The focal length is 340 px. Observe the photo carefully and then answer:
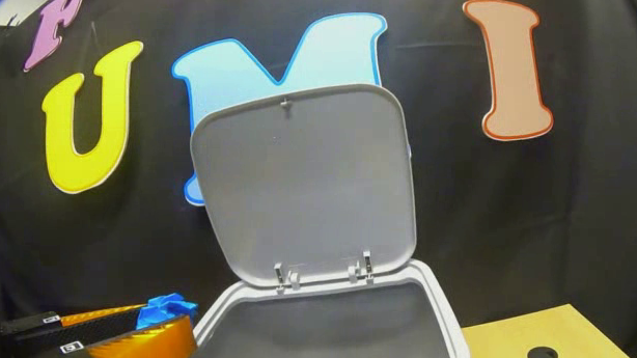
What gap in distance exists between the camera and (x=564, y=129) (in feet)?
1.505

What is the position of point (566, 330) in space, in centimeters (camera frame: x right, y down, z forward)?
(46.0, 29.3, 45.0)

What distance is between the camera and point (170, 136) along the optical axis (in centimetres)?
49.7

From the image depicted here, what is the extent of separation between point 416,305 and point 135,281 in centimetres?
52.3

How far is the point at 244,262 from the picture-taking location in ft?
0.947

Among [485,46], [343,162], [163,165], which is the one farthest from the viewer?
[163,165]

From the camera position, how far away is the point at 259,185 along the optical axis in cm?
26.5

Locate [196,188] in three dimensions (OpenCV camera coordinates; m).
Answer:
(-0.178, 0.006, 0.483)

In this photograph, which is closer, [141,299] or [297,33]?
[297,33]

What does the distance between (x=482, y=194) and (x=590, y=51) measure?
376 mm

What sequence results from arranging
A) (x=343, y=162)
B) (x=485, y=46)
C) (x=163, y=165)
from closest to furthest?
(x=343, y=162) < (x=485, y=46) < (x=163, y=165)

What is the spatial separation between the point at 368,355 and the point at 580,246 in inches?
18.96

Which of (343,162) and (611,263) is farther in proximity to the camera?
(611,263)

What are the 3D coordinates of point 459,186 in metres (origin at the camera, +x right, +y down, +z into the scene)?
(0.209, 0.005, 0.485)

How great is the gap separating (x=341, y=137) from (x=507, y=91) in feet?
1.150

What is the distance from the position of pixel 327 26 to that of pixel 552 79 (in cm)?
35.5

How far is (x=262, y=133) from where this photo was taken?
0.251 metres

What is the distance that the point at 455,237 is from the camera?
50.3 centimetres

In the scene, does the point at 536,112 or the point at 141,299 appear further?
the point at 141,299

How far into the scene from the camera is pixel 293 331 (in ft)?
0.982

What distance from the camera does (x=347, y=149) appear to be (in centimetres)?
25.1

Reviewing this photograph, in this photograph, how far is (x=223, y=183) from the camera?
0.266 metres

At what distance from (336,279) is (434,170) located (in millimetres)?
273
